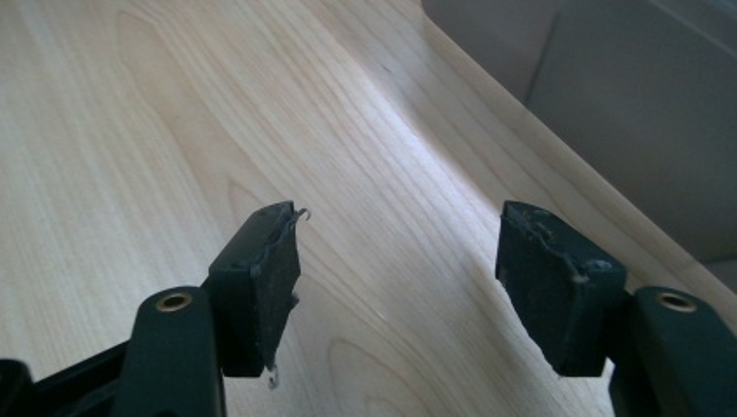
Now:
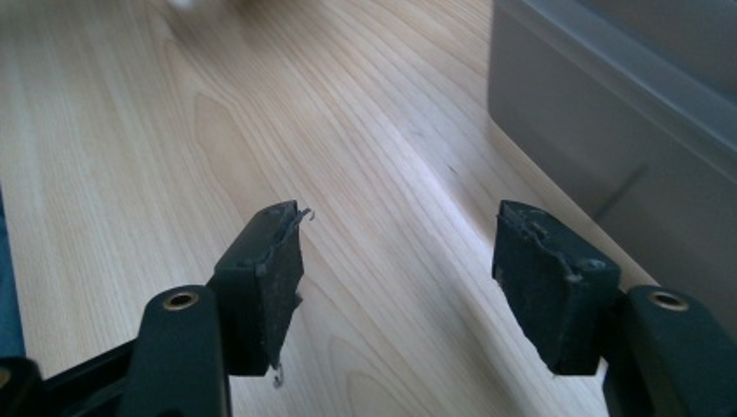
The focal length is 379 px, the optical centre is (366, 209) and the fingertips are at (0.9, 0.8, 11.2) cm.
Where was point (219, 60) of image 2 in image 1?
out of view
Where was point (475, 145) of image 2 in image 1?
[410, 43]
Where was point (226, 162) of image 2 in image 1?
[154, 80]
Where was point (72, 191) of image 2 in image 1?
out of view
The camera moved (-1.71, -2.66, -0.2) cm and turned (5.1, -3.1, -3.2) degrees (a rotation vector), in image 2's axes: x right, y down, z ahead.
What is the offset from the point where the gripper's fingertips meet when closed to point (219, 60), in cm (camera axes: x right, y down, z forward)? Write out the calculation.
Same point in image 1: out of view, so can't triangulate
Estimated depth ~ 22.1 cm
Right of the camera ~ -8.7 cm
Down from the camera ~ -8.8 cm
From the fingertips = (right, down, depth) - fingertips = (-8.7, -8.8, 22.1) - (0.9, 0.8, 11.2) = (-9.6, -9.6, 10.9) cm
Would the fingertips close on that exact spot? no
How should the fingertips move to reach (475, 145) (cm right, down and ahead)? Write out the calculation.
Same point in image 1: (410, 43)
Lens distortion: small
With the camera's turn undone = (410, 43) rotated by (-5.1, 3.1, 3.2) degrees = (437, 84)
Disparity in y = 84 - 145 = -61 px
Pixels from centre = 84 - 209 = -125 px
Depth = (focal length * move down - pixels from centre * move ahead) / disparity = (379 * (-2.66) - (-125) * (-0.2)) / (-61) = (-1008.14 - 25) / (-61) = -1033.14 / (-61) = 16.9 cm
Right of the camera = (x - centre x) * depth / focal length = (475 - 366) * 16.9 / 379 = 4.9 cm
Down from the camera = (y - centre y) * depth / focal length = (145 - 209) * 16.9 / 379 = -2.9 cm
From the fingertips = (right, down, depth) - fingertips = (4.9, -2.9, 16.9) - (0.9, 0.8, 11.2) = (4.0, -3.7, 5.7) cm
Would the fingertips close on that exact spot? no
